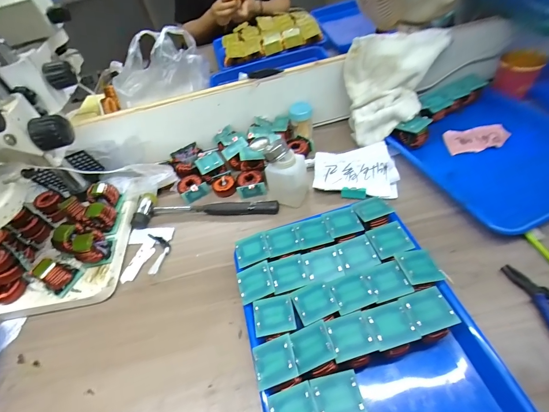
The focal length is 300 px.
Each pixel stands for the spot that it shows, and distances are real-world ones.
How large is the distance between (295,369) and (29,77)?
68.8 cm

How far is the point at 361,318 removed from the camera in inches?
13.32

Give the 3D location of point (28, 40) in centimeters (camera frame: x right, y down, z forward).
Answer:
(-50.5, -34.0, 61.8)

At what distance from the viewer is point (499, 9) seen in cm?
66.8

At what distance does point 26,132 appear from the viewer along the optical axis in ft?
1.477

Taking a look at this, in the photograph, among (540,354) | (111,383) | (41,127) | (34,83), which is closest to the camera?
(540,354)

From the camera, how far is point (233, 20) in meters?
1.129

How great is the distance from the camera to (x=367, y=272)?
14.69 inches

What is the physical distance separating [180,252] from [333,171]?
0.310 metres

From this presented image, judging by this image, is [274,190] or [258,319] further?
[274,190]

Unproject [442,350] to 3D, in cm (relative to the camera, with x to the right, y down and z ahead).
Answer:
(19.6, 16.7, 34.9)

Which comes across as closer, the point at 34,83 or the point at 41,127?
the point at 41,127

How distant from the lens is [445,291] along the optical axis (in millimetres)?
361

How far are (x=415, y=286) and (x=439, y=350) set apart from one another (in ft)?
0.243

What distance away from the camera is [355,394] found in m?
0.293

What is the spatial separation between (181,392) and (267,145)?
14.38 inches

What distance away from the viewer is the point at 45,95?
23.52 inches

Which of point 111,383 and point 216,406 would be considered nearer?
point 216,406

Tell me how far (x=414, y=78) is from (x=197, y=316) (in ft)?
1.858

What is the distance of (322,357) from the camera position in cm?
31.9

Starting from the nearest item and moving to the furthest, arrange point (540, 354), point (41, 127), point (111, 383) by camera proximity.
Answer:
point (540, 354) → point (111, 383) → point (41, 127)

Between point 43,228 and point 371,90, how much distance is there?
0.648m

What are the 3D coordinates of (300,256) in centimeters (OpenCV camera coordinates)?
(3.5, 6.8, 40.0)
